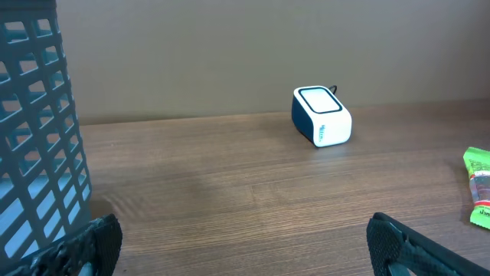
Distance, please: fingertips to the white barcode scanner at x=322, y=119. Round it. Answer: 0.41m
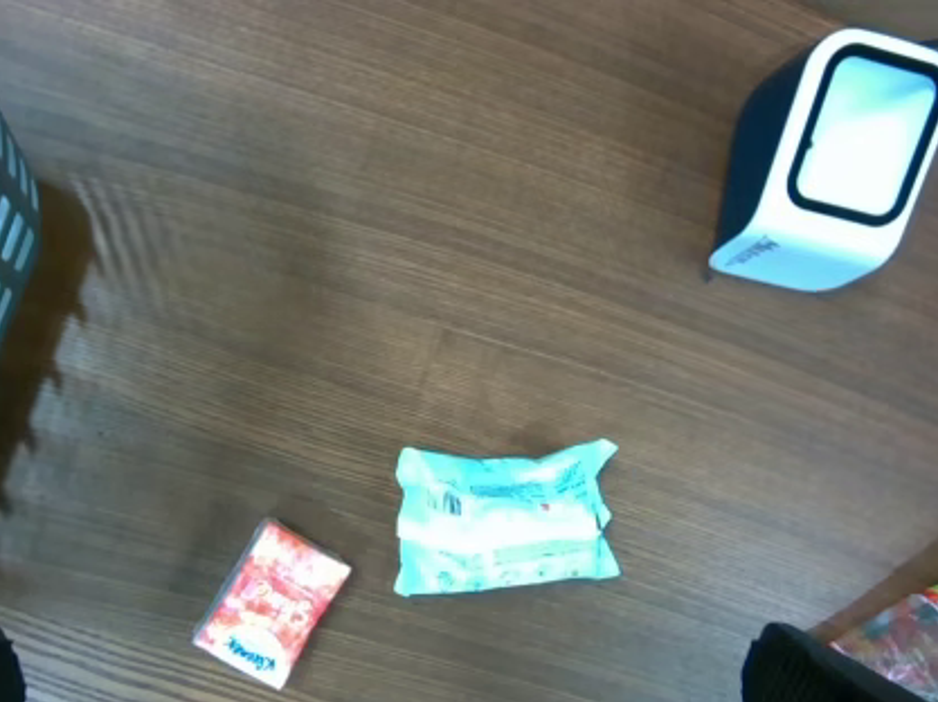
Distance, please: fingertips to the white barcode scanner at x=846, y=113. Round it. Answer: 0.42m
